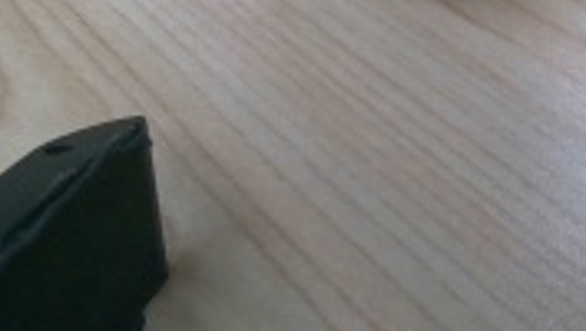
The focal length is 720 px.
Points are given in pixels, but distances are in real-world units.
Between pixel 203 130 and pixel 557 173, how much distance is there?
0.051m

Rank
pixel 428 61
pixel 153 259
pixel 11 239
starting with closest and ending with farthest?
pixel 11 239, pixel 153 259, pixel 428 61

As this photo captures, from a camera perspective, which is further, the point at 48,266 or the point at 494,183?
the point at 494,183

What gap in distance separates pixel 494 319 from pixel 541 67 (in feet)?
0.123

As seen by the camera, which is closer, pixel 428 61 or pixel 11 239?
pixel 11 239

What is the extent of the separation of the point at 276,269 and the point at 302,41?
0.115 ft

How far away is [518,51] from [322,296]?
4.6 centimetres

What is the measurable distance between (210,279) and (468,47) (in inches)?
1.94

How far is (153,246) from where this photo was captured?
86 millimetres

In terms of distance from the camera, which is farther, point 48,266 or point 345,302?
point 345,302

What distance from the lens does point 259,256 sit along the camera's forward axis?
0.332ft

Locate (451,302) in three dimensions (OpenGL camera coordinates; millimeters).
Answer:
(21, -18, -94)

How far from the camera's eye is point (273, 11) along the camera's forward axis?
11.5 cm

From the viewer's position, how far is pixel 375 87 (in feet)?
0.350

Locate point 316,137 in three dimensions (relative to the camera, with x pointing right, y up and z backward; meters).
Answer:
(0.004, 0.004, -0.106)

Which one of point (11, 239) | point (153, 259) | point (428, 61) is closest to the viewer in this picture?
point (11, 239)

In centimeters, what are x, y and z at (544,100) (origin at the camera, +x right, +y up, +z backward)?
(3.7, 0.9, -10.1)

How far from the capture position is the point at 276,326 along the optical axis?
3.84 inches

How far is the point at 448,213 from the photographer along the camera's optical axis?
98 mm

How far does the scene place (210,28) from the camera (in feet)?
0.379

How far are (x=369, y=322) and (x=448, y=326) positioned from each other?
0.033 feet

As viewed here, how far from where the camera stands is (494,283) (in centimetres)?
9.3

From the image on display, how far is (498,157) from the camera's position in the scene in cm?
9.9
